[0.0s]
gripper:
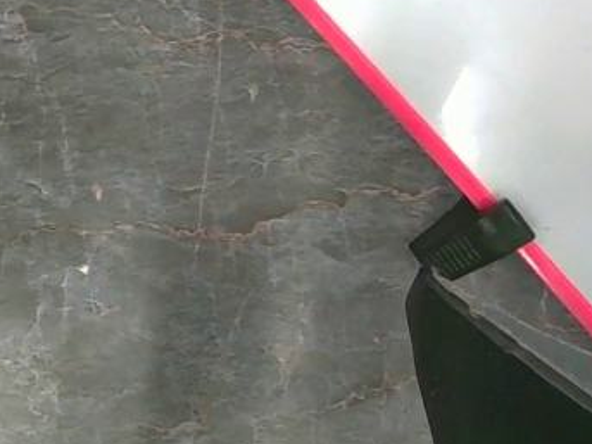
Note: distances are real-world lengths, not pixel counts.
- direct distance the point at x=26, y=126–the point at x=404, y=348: 0.136 metres
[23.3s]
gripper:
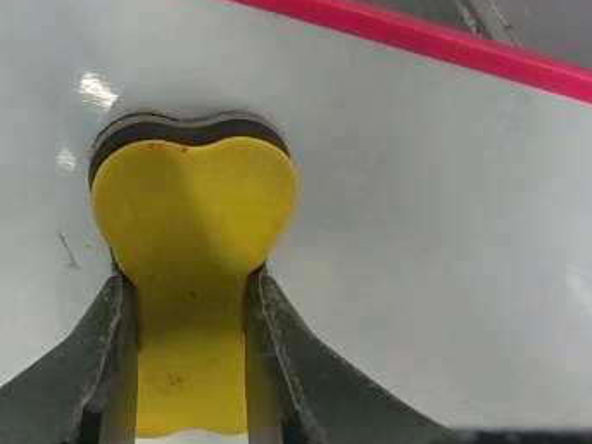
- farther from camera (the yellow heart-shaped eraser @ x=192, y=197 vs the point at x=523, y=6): the point at x=523, y=6
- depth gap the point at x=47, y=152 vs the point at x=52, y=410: 0.071 metres
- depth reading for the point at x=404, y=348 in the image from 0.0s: 0.234 metres
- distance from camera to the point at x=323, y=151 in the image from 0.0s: 0.236 metres
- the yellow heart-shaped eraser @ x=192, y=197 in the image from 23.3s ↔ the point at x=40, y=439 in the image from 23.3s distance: 0.070 metres
